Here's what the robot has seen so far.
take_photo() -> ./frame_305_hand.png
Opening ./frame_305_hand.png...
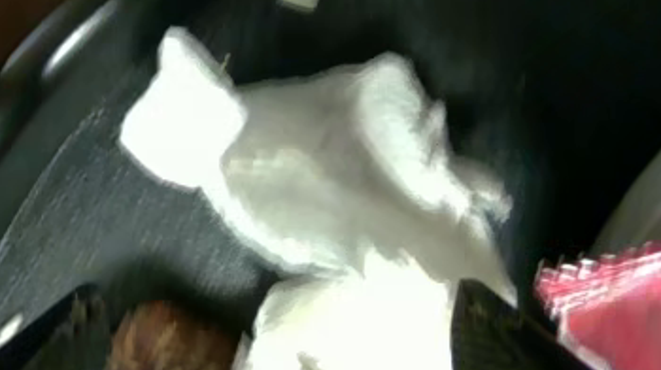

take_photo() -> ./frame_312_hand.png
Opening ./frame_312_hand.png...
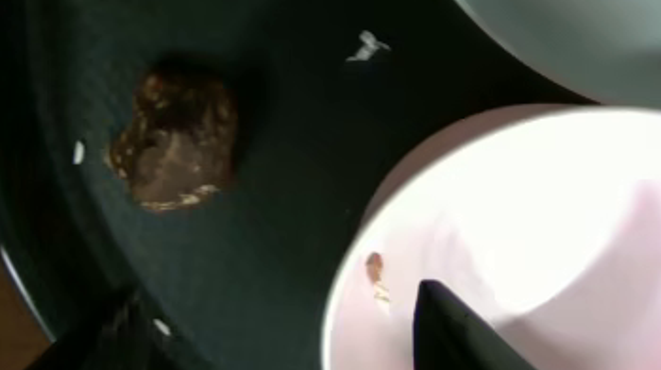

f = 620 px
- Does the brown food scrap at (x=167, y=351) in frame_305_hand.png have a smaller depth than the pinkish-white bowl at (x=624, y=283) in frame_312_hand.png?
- yes
